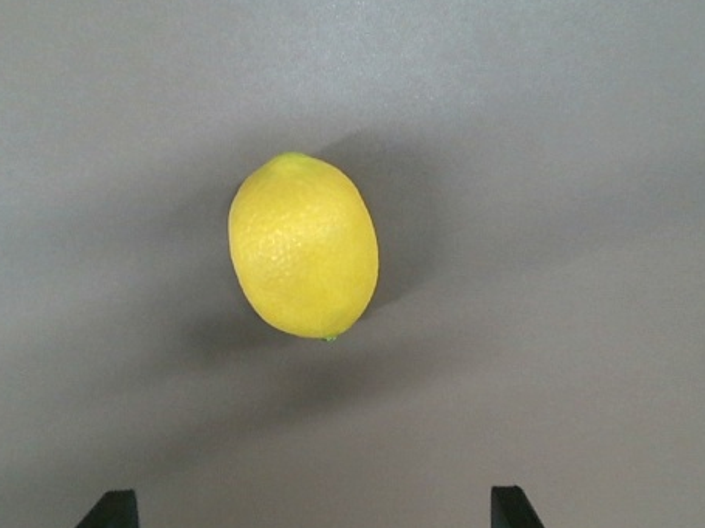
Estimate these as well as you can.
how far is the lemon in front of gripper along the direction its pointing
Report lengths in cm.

9.6 centimeters

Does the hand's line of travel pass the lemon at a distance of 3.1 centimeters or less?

no

